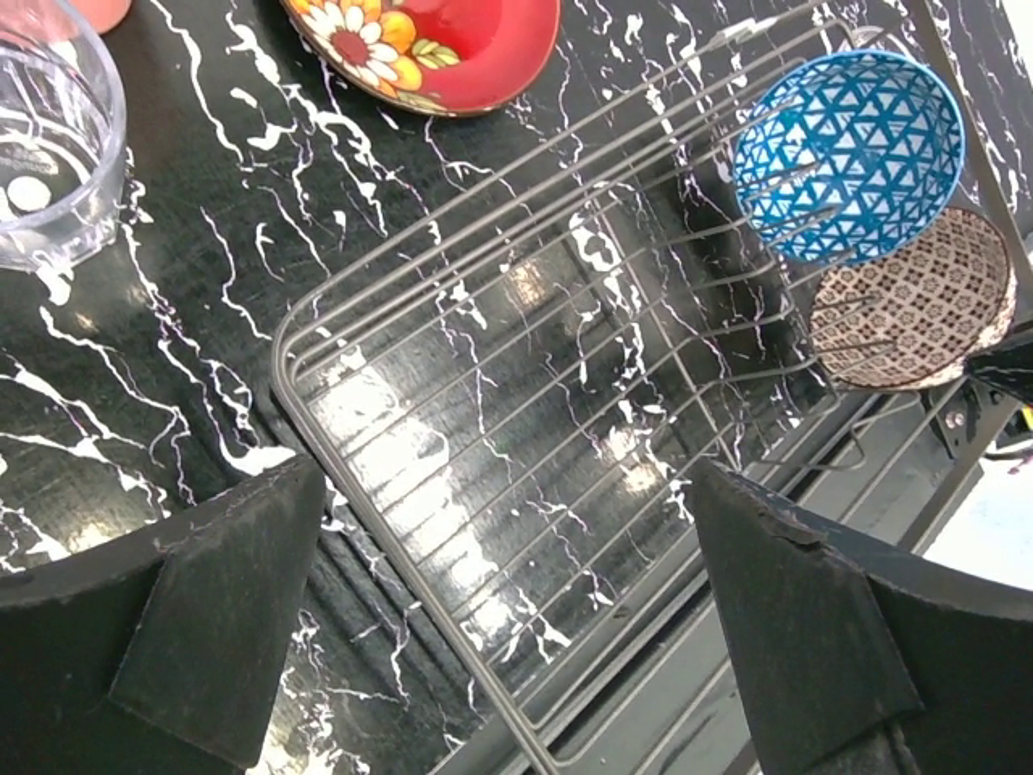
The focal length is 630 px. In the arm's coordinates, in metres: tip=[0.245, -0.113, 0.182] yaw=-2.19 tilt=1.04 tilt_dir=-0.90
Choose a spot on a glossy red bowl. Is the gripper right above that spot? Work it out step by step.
Glossy red bowl: pixel (436, 57)
Spot straight below the gripper: (355, 467)
Gap right in the image ≈ 0.029 m
Gap up in the image ≈ 0.215 m
Image right, in the arm's axes = (cos(yaw), sin(yaw)) = (cos(-2.19), sin(-2.19)) = (-0.580, -0.814)
Image up, in the arm's axes = (-sin(yaw), cos(yaw)) = (0.814, -0.580)
Move = gap right · image right + gap up · image up = 0.029 · (-0.580, -0.814) + 0.215 · (0.814, -0.580) = (0.158, -0.148) m
Goal = tip + move = (0.245, -0.113) + (0.158, -0.148) = (0.403, -0.261) m
Length of the move = √(0.158² + (-0.148)²) = 0.216 m
Lined up (within 0.02 m)? 0.216 ≥ 0.02, so no
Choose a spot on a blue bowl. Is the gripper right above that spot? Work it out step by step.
Blue bowl: pixel (865, 125)
Spot straight below the gripper: (355, 467)
Gap right in the image ≈ 0.250 m
Gap up in the image ≈ 0.193 m
Image right, in the arm's axes = (cos(yaw), sin(yaw)) = (cos(-2.19), sin(-2.19)) = (-0.580, -0.814)
Image up, in the arm's axes = (-sin(yaw), cos(yaw)) = (0.814, -0.580)
Move = gap right · image right + gap up · image up = 0.250 · (-0.580, -0.814) + 0.193 · (0.814, -0.580) = (0.012, -0.315) m
Goal = tip + move = (0.245, -0.113) + (0.012, -0.315) = (0.257, -0.428) m
Length of the move = √(0.012² + (-0.315)²) = 0.315 m
Lined up (within 0.02 m)? 0.315 ≥ 0.02, so no
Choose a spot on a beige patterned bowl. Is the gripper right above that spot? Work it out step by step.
Beige patterned bowl: pixel (898, 318)
Spot straight below the gripper: (355, 467)
Gap right in the image ≈ 0.323 m
Gap up in the image ≈ 0.099 m
Image right, in the arm's axes = (cos(yaw), sin(yaw)) = (cos(-2.19), sin(-2.19)) = (-0.580, -0.814)
Image up, in the arm's axes = (-sin(yaw), cos(yaw)) = (0.814, -0.580)
Move = gap right · image right + gap up · image up = 0.323 · (-0.580, -0.814) + 0.099 · (0.814, -0.580) = (-0.107, -0.320) m
Goal = tip + move = (0.245, -0.113) + (-0.107, -0.320) = (0.138, -0.433) m
Length of the move = √((-0.107)² + (-0.320)²) = 0.337 m
Lined up (within 0.02 m)? 0.337 ≥ 0.02, so no
